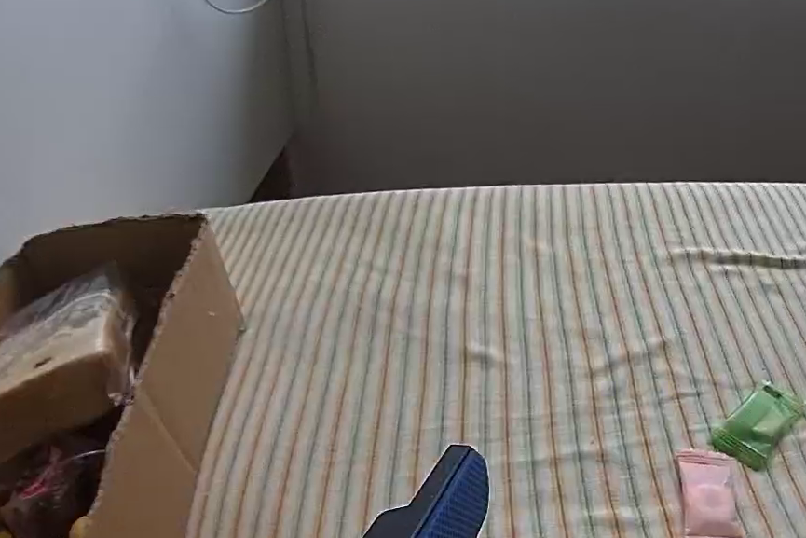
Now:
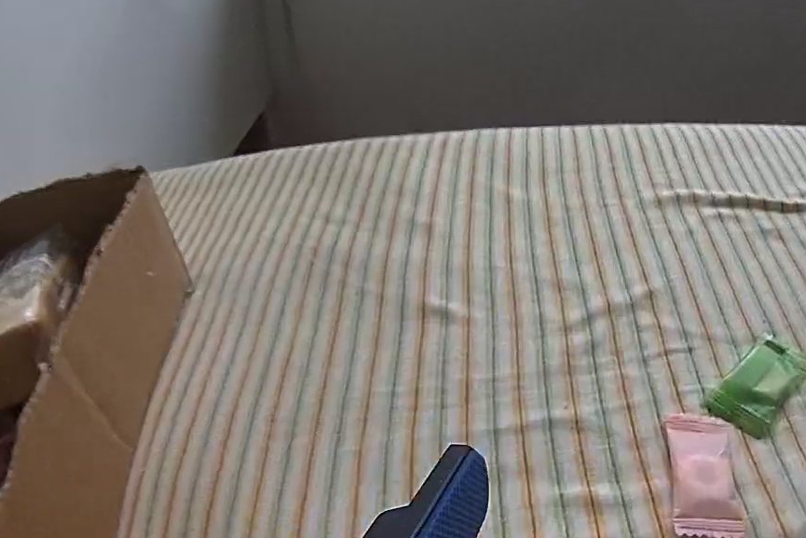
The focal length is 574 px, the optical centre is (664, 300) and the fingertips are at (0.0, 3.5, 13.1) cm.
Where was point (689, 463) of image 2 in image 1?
[698, 490]
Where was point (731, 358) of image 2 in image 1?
[734, 401]
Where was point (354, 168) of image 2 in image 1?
[392, 219]
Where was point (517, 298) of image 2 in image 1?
[547, 346]
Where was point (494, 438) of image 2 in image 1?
[531, 469]
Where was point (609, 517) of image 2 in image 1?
[631, 535]
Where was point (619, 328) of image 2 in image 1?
[637, 374]
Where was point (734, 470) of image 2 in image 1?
[736, 497]
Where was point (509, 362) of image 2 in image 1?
[542, 403]
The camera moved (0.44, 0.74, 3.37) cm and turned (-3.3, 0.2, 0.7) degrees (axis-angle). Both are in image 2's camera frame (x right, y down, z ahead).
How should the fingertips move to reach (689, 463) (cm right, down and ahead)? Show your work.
Same point in image 1: (698, 490)
Lens distortion: small
Corrected for the turn = (698, 490) rotated by (3.3, -0.2, -0.7) degrees = (698, 454)
Parallax in x = 698 - 689 = 9 px, too small to triangulate
Estimated depth ≈ 17.6 cm
Right of the camera = (x - centre x) · depth / focal length = (689 - 664) · 17.6 / 574 = 0.8 cm
Down from the camera = (y - centre y) · depth / focal length = (463 - 300) · 17.6 / 574 = 5.0 cm
Offset = (right, down, depth) - fingertips = (0.8, 5.0, 17.6) - (0.0, 3.5, 13.1) = (0.8, 1.5, 4.5) cm
Between the fingers? no
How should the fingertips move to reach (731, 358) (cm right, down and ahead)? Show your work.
Same point in image 1: (734, 401)
Lens distortion: small
Corrected for the turn = (734, 401) rotated by (3.3, -0.2, -0.7) degrees = (732, 366)
Parallax in y = 366 - 358 = 8 px, too small to triangulate
Estimated depth ≈ 21.5 cm
Right of the camera = (x - centre x) · depth / focal length = (731 - 664) · 21.5 / 574 = 2.5 cm
Down from the camera = (y - centre y) · depth / focal length = (358 - 300) · 21.5 / 574 = 2.2 cm
Offset = (right, down, depth) - fingertips = (2.5, 2.2, 21.5) - (0.0, 3.5, 13.1) = (2.5, -1.3, 8.4) cm
Between the fingers? no
